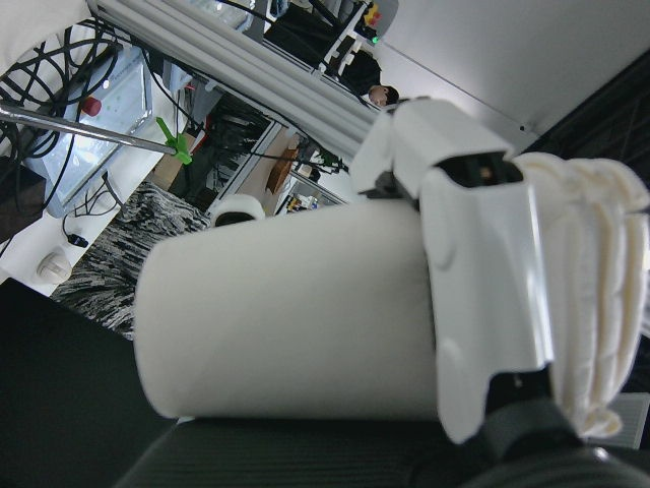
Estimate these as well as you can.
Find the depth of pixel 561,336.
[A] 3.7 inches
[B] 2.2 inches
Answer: A
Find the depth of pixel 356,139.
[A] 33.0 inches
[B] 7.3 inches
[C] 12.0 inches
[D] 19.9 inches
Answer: D
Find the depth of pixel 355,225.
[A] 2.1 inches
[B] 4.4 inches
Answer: B
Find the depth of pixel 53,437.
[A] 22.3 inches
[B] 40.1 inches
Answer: A
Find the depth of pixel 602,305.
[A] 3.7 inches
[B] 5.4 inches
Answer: A
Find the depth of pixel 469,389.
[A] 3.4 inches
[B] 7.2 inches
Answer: A
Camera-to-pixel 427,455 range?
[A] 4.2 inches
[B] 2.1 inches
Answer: A
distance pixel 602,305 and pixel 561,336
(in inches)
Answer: 0.4 inches
